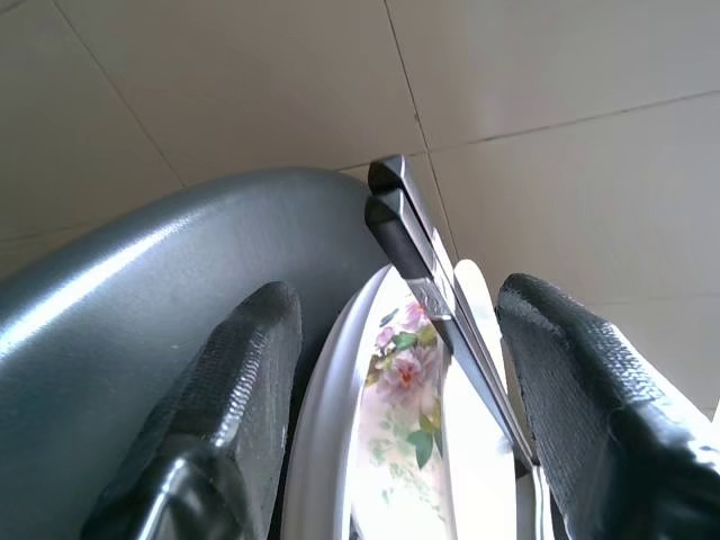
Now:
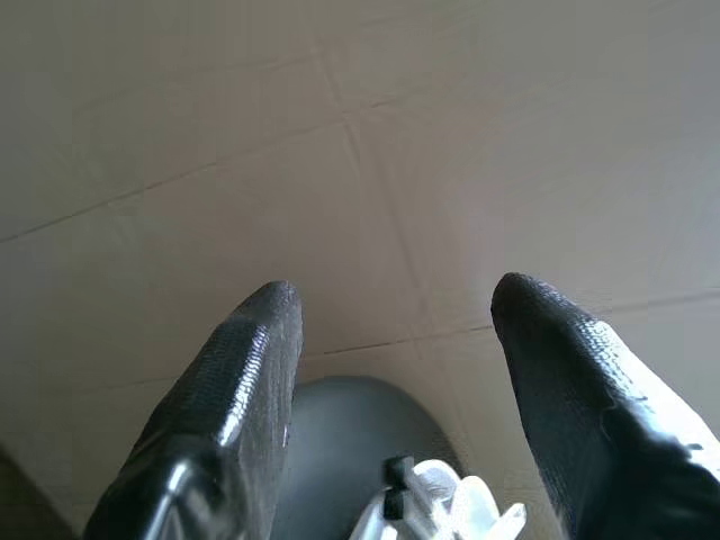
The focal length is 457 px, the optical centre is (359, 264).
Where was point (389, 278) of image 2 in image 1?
[383, 81]
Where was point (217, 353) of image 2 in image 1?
on the gripper
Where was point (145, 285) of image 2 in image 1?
[105, 104]
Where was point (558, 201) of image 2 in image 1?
out of view
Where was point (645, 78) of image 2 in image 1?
out of view
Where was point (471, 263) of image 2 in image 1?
[479, 57]
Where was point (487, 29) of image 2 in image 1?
out of view
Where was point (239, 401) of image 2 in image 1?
on the gripper
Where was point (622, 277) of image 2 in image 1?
[654, 67]
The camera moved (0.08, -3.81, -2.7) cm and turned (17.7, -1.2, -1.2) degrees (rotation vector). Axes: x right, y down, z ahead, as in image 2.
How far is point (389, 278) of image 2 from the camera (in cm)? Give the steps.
Match in image 1: (383, 81)
Lens distortion: small
Without the rotation = (383, 81) rotated by (-17.7, 1.2, 1.2) degrees = (393, 232)
Shift in y = 232 − 278 = -46 px
Pixels from centre = 232 − 264 = -32 px
Depth = (focal length × move down − pixels from centre × move ahead) / shift = (457 × (-3.81) − (-32) × (-2.7)) / (-46) = (-1741.17 − 86.4) / (-46) = -1827.57 / (-46) = 39.7 cm
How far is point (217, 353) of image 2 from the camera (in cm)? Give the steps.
Match in image 1: it moves with the camera, so can't triangulate
Estimated depth ≈ 6.8 cm
